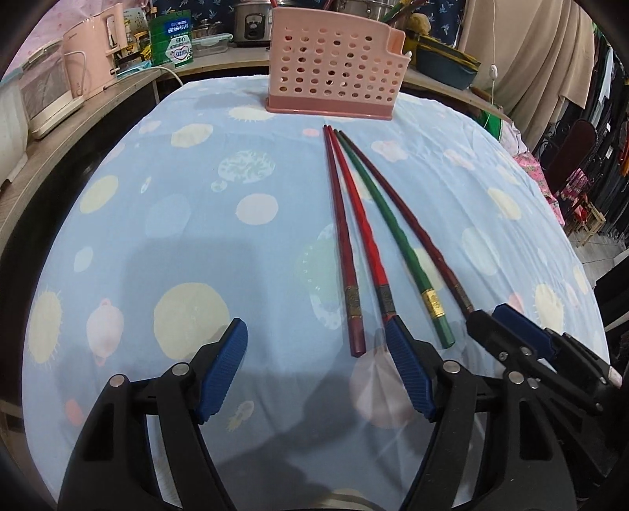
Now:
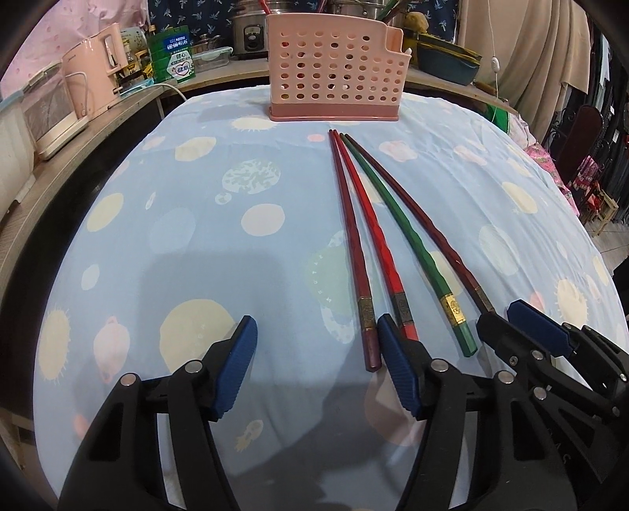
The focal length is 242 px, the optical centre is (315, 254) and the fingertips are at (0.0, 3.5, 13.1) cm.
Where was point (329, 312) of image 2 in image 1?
[317, 300]
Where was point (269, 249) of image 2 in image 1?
[262, 238]
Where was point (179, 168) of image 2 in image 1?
[175, 154]
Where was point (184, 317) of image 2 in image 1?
[178, 301]
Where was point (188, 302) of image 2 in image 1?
[182, 285]
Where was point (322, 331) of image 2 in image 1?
[311, 317]
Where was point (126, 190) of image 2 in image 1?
[121, 174]
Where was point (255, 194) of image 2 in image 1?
[250, 184]
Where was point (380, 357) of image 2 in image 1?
[364, 345]
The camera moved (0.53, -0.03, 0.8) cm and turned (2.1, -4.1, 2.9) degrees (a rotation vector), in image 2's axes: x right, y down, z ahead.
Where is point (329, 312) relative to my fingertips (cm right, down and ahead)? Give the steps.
Same point in image 1: (317, 300)
Lens distortion: small
Without the rotation = (317, 300) rotated by (-2.1, 4.1, -2.9) degrees = (337, 309)
Shift in x = 337 - 329 = 8 px, too small to triangulate
Depth ≈ 12.7 cm
Right of the camera = (x - centre x) × depth / focal length = (329 - 315) × 12.7 / 242 = 0.7 cm
Down from the camera = (y - centre y) × depth / focal length = (312 - 254) × 12.7 / 242 = 3.0 cm
From the fingertips = (right, down, depth) - fingertips = (0.7, 3.0, 12.7) - (0.0, 3.5, 13.1) = (0.7, -0.5, -0.4) cm
Between the fingers? yes
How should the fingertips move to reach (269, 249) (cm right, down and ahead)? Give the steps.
Same point in image 1: (262, 238)
Lens distortion: small
Without the rotation = (262, 238) rotated by (-2.1, 4.1, -2.9) degrees = (279, 249)
Shift in x = 279 - 269 = 10 px
Pixels from centre = 279 - 315 = -36 px
Depth = (focal length × move right - pixels from centre × move ahead) / shift = (242 × 0.53 - (-36) × 0.8) / 10 = (128.26 - (-28.8)) / 10 = 157.06 / 10 = 15.7 cm
Right of the camera = (x - centre x) × depth / focal length = (269 - 315) × 15.7 / 242 = -3.0 cm
Down from the camera = (y - centre y) × depth / focal length = (249 - 254) × 15.7 / 242 = -0.3 cm
From the fingertips = (right, down, depth) - fingertips = (-3.0, -0.3, 15.7) - (0.0, 3.5, 13.1) = (-3.0, -3.8, 2.6) cm
Between the fingers? no
